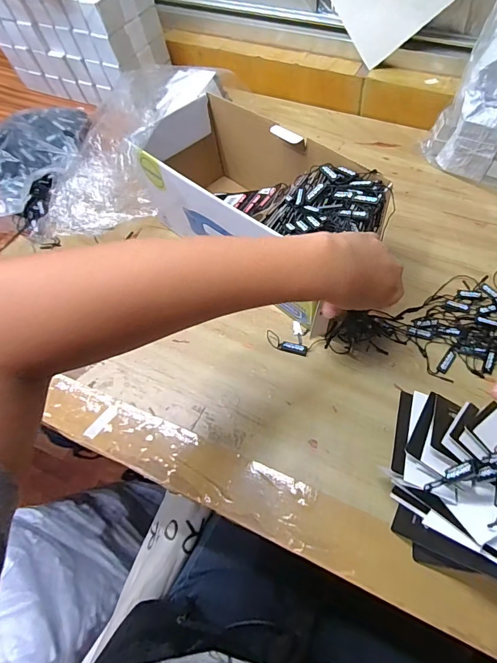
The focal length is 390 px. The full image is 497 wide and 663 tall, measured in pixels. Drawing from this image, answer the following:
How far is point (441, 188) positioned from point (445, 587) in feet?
1.518

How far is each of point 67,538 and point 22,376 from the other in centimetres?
89.5

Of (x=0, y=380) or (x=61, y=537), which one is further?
(x=61, y=537)

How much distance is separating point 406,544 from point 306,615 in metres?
0.155

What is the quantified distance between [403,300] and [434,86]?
365 mm

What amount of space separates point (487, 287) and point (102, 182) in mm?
449

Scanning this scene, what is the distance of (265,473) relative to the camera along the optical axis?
0.381 metres

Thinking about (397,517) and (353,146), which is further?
(353,146)

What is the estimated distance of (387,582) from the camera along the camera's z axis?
333mm

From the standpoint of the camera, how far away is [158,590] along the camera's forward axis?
1.758 ft

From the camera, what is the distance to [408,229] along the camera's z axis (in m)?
0.482

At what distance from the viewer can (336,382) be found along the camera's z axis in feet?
1.344

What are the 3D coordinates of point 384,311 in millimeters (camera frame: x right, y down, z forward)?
(158, -25, 434)

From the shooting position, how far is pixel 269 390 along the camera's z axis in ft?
1.362

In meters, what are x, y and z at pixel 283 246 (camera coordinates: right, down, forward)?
(0.022, -0.052, 0.231)

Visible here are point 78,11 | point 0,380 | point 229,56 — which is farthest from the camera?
point 229,56

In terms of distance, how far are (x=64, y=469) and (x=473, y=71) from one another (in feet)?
4.542

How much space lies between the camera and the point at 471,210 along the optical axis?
485mm

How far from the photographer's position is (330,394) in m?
0.406

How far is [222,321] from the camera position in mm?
458

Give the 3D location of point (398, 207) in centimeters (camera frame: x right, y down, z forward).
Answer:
(20.8, -17.1, 49.9)

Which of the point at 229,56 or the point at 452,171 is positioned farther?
the point at 229,56

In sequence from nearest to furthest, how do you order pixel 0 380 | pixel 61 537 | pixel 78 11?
pixel 0 380 < pixel 78 11 < pixel 61 537
